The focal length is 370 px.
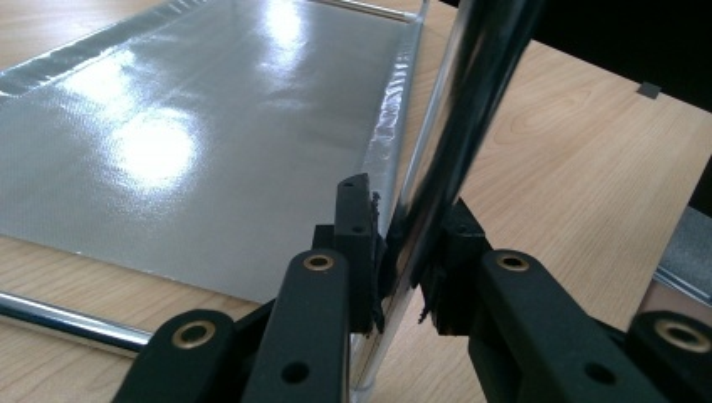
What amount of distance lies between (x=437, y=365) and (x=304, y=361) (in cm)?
11.6

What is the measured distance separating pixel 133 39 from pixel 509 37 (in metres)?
0.360

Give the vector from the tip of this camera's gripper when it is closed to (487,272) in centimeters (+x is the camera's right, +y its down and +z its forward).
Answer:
(1.6, 1.2, -3.9)

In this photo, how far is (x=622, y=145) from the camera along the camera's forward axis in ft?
1.053

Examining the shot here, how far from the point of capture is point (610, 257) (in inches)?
8.33

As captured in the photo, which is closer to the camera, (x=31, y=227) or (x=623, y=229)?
(x=31, y=227)

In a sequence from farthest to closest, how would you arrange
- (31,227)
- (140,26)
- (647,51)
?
(647,51)
(140,26)
(31,227)

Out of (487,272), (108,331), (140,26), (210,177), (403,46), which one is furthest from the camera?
(403,46)

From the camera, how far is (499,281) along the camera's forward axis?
0.069 metres

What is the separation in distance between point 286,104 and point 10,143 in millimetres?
165

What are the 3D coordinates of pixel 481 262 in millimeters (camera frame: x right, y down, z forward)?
(26, 13, 76)

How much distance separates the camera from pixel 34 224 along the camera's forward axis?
16.7 centimetres

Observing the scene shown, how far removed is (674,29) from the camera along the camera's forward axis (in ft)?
2.338

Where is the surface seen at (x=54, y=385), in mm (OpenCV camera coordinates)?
(-103, 62, 123)

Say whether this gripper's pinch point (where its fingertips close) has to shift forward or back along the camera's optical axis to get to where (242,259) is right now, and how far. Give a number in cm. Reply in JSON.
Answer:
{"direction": "forward", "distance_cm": 6.1}

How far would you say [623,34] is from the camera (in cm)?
75.9

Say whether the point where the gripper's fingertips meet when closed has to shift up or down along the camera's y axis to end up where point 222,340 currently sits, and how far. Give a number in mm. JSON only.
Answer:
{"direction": "down", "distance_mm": 20}

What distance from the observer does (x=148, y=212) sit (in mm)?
183

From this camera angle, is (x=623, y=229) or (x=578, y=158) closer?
(x=623, y=229)

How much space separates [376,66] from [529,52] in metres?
0.242

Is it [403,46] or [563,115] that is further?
[403,46]

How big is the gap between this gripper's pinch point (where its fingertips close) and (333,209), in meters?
0.100

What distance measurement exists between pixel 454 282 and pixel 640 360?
3.4 centimetres

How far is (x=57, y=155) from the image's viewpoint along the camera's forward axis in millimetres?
201

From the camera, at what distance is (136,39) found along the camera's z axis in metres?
0.318

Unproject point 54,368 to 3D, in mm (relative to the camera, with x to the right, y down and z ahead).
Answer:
(-106, 58, 127)

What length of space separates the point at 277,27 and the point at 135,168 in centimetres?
25.3
